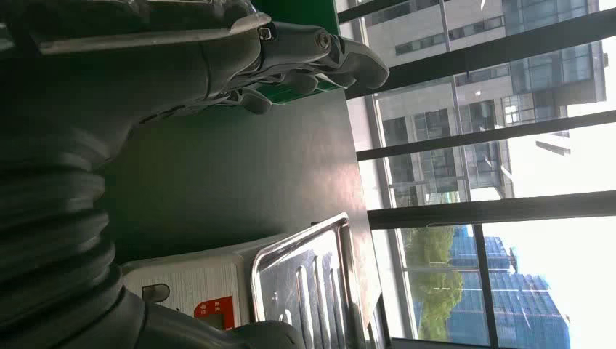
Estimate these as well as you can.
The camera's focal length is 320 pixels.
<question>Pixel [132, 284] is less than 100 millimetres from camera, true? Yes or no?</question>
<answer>no</answer>
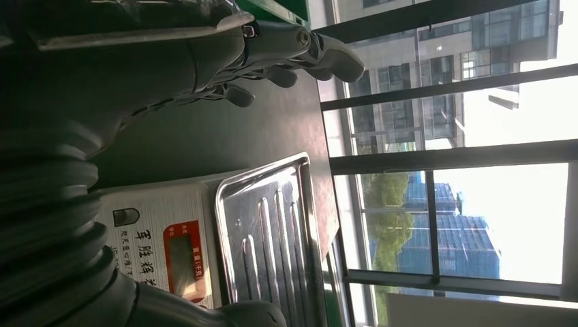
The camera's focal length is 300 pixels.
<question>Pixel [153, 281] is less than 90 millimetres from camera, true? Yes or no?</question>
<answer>no</answer>
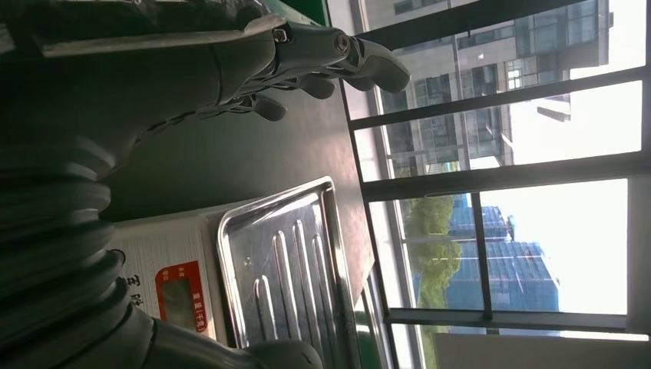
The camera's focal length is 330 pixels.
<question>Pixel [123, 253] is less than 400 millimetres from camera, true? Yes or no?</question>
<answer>yes</answer>
